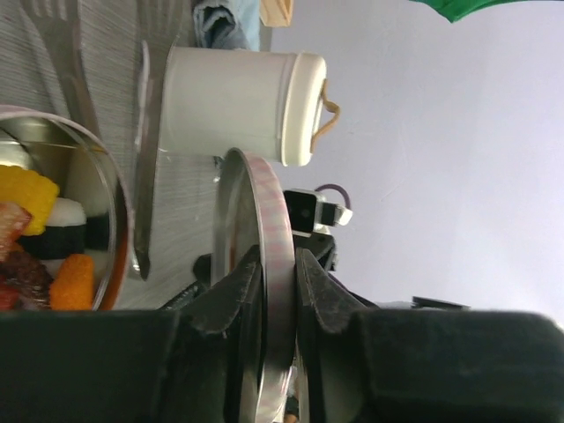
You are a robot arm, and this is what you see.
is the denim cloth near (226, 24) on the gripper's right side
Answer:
No
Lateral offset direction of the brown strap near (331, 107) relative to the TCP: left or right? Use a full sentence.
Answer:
Measured against the claw, the brown strap near (331, 107) lies right.
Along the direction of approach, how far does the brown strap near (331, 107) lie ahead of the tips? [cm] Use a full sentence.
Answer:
The approach depth from the fingertips to the brown strap near (331, 107) is about 21.2cm.
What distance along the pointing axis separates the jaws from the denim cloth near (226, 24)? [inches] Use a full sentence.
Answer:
Along where the gripper points, the separation between its tips and the denim cloth near (226, 24) is 13.8in.
